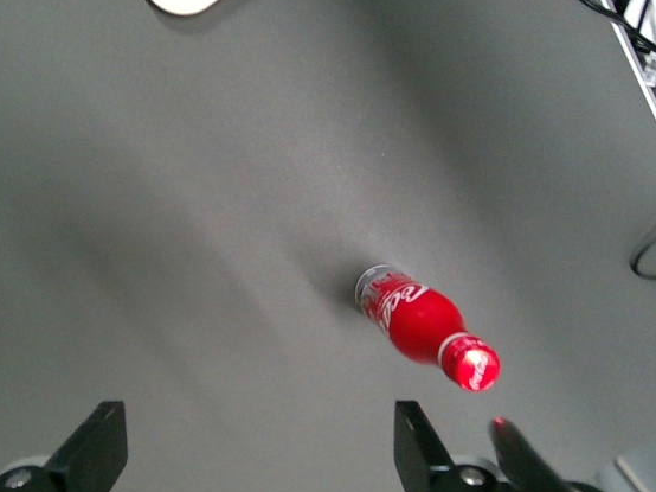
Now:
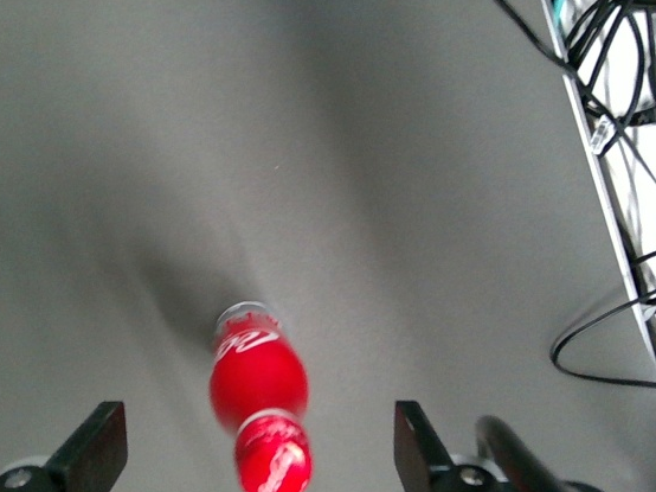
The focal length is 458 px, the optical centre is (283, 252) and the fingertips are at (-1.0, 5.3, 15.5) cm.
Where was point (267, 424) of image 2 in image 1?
[461, 342]
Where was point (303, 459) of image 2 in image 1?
[493, 359]
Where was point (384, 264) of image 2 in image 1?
[481, 216]
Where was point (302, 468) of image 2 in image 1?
[494, 364]
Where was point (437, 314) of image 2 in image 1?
[530, 247]
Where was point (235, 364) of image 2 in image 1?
[409, 311]
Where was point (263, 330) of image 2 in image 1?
[413, 284]
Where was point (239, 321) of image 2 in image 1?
[385, 281]
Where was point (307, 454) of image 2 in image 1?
[495, 356]
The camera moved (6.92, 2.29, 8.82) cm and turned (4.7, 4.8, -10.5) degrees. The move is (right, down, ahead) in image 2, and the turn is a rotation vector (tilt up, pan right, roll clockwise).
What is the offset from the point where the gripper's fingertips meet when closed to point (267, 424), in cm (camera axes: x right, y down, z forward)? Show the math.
Same point in image 1: (461, 342)
Lens distortion: small
With the camera's turn undone = (461, 342) rotated by (-4.7, -4.8, 10.5) degrees = (399, 406)
Parallax in x = 399 − 267 = 132 px
Pixels from centre = 399 − 283 = 116 px
Depth = (focal length × move right − pixels from centre × move ahead) / parallax = (458 × 6.92 − 116 × 8.82) / 132 = (3169.36 − 1023.12) / 132 = 2146.24 / 132 = 16.3 cm
Right of the camera = (x − centre x) × depth / focal length = (267 − 283) × 16.3 / 458 = -0.6 cm
Down from the camera = (y − centre y) × depth / focal length = (424 − 252) × 16.3 / 458 = 6.1 cm
Offset = (right, down, depth) − fingertips = (-0.6, 6.1, 16.3) − (-1.0, 5.3, 15.5) = (0.4, 0.8, 0.8) cm
Would closing now pinch that exact spot? maybe
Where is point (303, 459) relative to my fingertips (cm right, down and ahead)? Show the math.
Same point in image 1: (493, 359)
Lens distortion: small
With the camera's turn undone = (493, 359) rotated by (-4.7, -4.8, 10.5) degrees = (427, 428)
Parallax in x = 427 − 303 = 124 px
Pixels from centre = 427 − 283 = 144 px
Depth = (focal length × move right − pixels from centre × move ahead) / parallax = (458 × 6.92 − 144 × 8.82) / 124 = (3169.36 − 1270.08) / 124 = 1899.28 / 124 = 15.3 cm
Right of the camera = (x − centre x) × depth / focal length = (303 − 283) × 15.3 / 458 = 0.7 cm
Down from the camera = (y − centre y) × depth / focal length = (459 − 252) × 15.3 / 458 = 6.9 cm
Offset = (right, down, depth) − fingertips = (0.7, 6.9, 15.3) − (-1.0, 5.3, 15.5) = (1.7, 1.6, -0.2) cm
Would closing now pinch that exact spot? maybe
